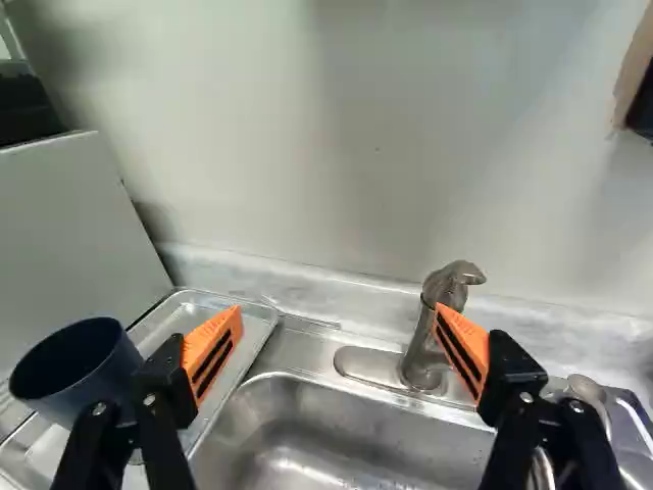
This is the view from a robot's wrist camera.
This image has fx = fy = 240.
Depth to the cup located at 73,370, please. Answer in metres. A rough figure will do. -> 0.24
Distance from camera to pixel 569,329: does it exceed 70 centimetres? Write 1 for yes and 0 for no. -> 0
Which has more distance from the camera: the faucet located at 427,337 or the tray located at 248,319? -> tray
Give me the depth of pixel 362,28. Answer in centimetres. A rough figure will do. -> 25
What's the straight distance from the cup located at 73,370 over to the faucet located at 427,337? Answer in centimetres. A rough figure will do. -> 38
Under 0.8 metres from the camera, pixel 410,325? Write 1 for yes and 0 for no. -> 1
